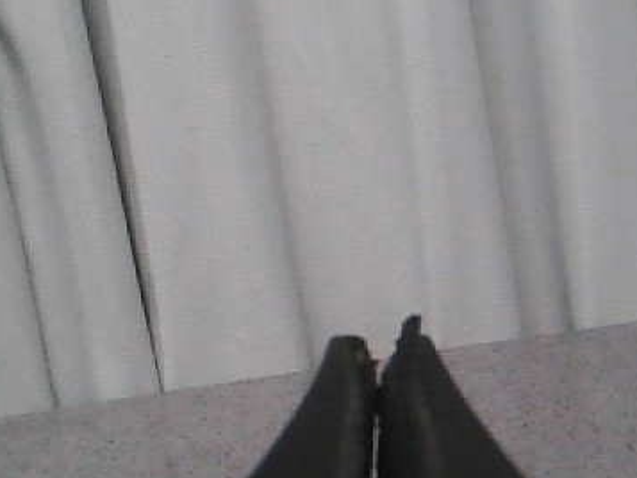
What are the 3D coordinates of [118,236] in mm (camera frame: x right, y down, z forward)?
(-137, -3, 622)

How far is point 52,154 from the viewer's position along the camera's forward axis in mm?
608

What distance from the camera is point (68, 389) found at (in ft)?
2.136

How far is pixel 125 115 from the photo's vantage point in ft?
1.978

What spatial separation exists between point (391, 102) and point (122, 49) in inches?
7.44

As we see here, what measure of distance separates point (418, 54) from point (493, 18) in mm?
81

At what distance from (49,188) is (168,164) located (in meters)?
0.084

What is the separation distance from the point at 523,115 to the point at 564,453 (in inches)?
10.40

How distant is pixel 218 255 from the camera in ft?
2.057

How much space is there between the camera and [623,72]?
62.5 centimetres

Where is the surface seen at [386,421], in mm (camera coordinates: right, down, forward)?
(8, 20, 99)

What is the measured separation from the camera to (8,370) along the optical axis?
638 mm

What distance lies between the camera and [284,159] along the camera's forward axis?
2.138ft

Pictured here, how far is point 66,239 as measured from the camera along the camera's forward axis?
0.626 m

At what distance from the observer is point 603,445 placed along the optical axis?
19.02 inches

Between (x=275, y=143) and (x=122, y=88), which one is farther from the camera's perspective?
(x=275, y=143)

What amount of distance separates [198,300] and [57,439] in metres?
0.123

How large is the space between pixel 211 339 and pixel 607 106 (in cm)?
33.1

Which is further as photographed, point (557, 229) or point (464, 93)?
point (557, 229)

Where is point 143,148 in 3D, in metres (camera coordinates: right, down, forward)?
(-0.119, -0.062, 0.605)

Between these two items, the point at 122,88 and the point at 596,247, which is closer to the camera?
the point at 122,88
